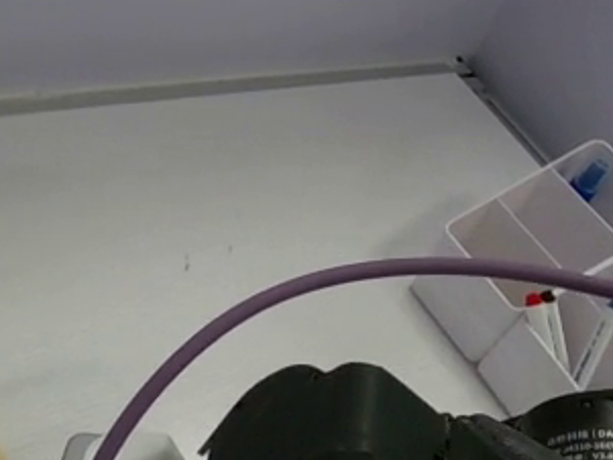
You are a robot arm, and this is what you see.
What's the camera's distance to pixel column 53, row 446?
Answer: Roughly 0.470 metres from the viewpoint.
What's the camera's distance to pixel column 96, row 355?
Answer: Roughly 0.528 metres from the viewpoint.
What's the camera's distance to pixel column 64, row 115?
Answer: Roughly 0.689 metres from the viewpoint.
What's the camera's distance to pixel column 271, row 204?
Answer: Roughly 0.702 metres from the viewpoint.
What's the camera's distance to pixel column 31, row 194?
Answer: Roughly 0.612 metres from the viewpoint.
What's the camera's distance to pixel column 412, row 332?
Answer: Roughly 0.651 metres from the viewpoint.
